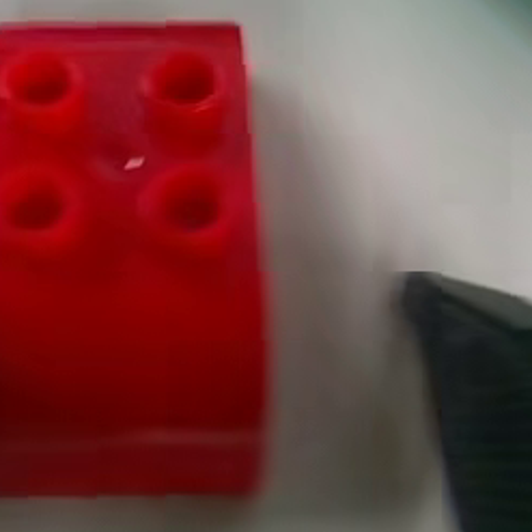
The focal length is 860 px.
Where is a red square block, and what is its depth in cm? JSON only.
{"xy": [110, 334], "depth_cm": 8.5}
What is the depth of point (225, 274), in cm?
8.8
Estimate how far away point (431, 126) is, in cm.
11.8
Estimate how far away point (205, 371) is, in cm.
8.5
